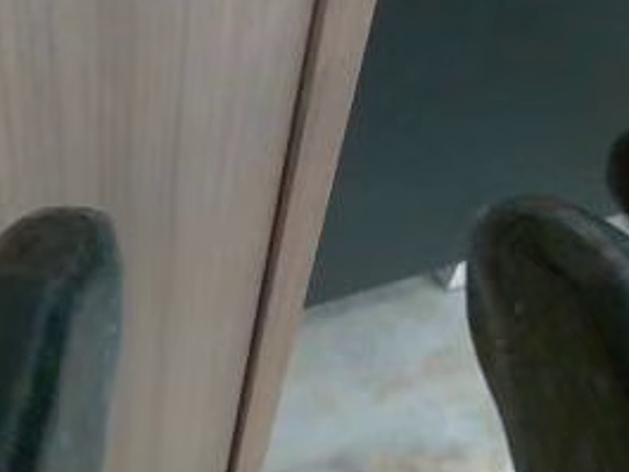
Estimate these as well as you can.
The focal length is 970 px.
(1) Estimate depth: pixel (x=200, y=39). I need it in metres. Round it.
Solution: 0.26 m.
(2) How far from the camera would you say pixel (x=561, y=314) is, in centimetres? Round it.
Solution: 8 cm.
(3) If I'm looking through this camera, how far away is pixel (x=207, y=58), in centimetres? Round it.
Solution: 26 cm.
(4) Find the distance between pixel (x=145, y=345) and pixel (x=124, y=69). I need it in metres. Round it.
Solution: 0.14 m.
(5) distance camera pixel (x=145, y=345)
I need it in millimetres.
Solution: 364 mm.
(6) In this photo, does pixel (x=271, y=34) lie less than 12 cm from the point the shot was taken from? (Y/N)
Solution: N.
